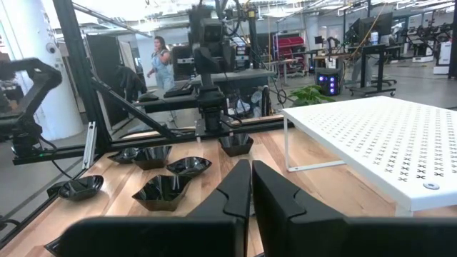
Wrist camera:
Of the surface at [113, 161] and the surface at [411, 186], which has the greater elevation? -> the surface at [411, 186]
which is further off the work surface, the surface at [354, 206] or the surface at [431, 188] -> the surface at [431, 188]
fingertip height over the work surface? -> 20.1 cm
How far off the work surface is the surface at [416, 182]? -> 13.9 cm
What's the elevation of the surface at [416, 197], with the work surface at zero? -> 13.9 cm
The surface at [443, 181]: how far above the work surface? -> 14.0 cm
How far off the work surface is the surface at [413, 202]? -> 13.5 cm
